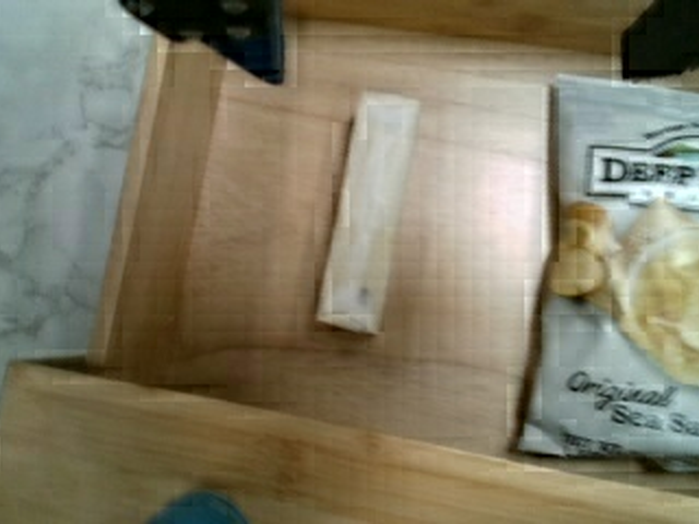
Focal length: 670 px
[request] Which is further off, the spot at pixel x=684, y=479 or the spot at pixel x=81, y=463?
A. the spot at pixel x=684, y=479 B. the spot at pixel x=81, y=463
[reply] A
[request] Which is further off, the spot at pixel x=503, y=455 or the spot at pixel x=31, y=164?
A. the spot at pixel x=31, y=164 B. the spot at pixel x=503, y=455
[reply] A
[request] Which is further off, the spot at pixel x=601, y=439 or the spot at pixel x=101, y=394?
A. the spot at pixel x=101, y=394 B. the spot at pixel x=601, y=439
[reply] B
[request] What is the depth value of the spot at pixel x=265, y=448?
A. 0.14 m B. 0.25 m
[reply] B
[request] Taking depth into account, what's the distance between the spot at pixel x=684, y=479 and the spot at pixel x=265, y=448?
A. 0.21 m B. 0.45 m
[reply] A
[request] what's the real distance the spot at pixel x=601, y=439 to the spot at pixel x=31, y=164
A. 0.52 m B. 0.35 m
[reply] B
